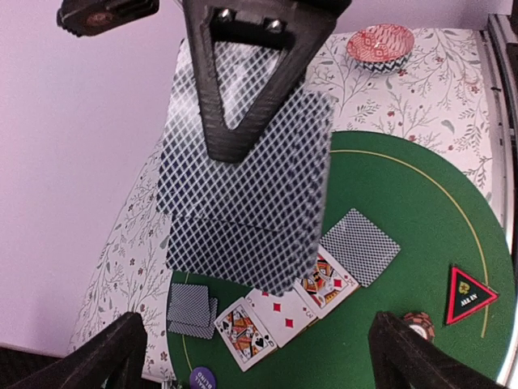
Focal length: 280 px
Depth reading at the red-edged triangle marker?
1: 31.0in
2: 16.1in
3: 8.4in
3
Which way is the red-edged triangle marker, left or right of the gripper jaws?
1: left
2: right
2
